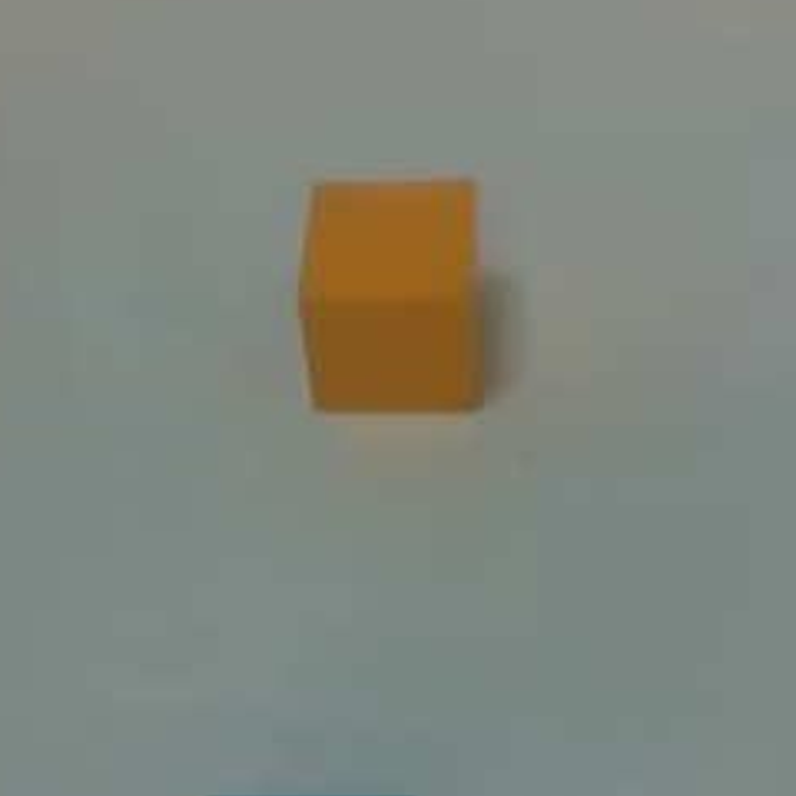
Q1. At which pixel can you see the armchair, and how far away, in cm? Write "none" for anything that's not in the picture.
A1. none

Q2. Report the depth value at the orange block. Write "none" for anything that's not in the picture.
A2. The camera is 47.3 cm from the orange block.

